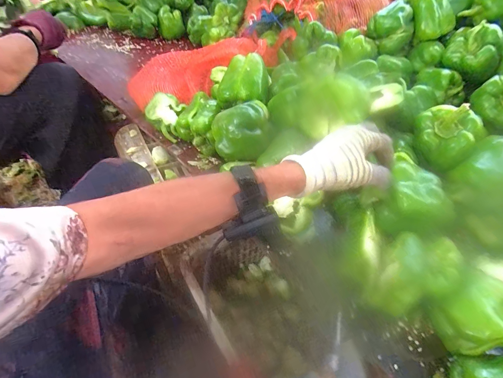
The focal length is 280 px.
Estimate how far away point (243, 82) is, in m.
0.51
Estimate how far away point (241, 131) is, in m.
0.46
